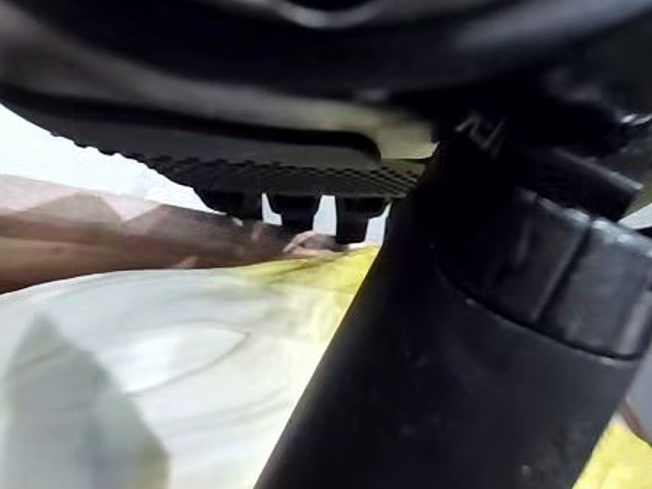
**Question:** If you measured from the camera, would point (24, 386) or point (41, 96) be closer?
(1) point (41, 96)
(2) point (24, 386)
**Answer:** 1

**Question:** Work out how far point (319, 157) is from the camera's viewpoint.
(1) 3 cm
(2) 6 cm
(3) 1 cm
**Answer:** 2

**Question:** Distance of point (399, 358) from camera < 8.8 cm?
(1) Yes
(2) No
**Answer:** 1

